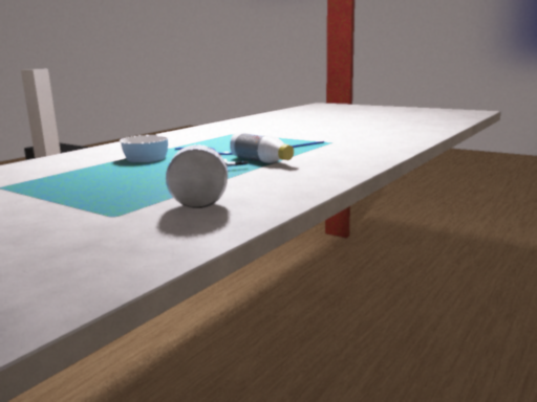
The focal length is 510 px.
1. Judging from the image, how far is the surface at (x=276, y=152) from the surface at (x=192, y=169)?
27.9 centimetres
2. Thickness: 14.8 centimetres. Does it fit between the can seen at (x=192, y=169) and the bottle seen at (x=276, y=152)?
yes
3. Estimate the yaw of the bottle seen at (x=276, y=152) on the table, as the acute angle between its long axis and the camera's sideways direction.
46°
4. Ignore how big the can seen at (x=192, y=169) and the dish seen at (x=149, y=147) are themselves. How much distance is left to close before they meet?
29.3 centimetres
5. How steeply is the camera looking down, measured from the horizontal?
17°
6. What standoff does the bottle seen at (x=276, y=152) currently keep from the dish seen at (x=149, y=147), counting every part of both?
12.8 centimetres
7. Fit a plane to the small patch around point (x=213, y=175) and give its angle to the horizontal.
90°
